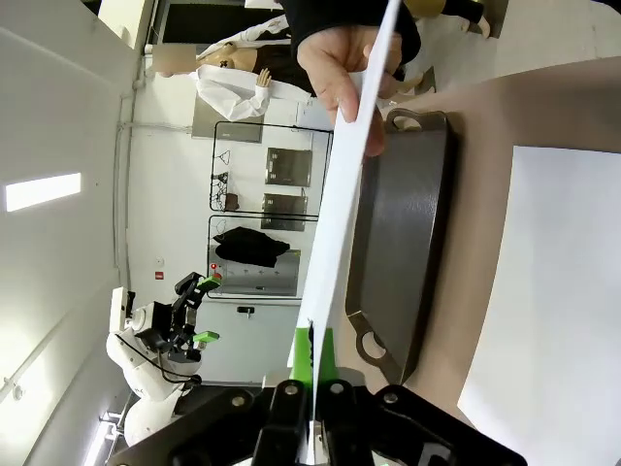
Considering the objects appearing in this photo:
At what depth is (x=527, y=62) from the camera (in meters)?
1.209

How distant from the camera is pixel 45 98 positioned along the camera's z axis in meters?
1.915

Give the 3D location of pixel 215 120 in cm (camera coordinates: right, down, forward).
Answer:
(-114.6, -146.1, 389.8)

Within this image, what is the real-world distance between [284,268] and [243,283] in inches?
23.42

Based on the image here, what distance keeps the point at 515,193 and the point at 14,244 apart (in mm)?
2755

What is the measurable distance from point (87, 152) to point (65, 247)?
3.063ft

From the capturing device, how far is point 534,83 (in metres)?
0.262

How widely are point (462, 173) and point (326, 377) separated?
35.8 cm

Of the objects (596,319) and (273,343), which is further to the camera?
(273,343)

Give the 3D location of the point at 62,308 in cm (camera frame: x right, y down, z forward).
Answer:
(-228.1, 58.8, 259.8)

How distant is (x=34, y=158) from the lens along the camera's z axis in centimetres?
196.7

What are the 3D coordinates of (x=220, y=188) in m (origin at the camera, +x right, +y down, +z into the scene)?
(-1.112, -0.668, 4.135)

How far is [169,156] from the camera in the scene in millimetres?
3925

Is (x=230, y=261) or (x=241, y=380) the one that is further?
(x=241, y=380)

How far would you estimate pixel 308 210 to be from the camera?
4.386 metres

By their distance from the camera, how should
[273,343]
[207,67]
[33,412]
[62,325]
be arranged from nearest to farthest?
1. [207,67]
2. [33,412]
3. [62,325]
4. [273,343]

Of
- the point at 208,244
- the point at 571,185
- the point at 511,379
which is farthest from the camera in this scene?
the point at 208,244

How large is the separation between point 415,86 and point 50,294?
334.6cm

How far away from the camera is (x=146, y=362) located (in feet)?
1.845

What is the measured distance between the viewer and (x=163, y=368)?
0.576m

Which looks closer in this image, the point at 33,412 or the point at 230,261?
the point at 33,412

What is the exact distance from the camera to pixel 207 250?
4312 millimetres

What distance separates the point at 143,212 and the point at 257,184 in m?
1.498
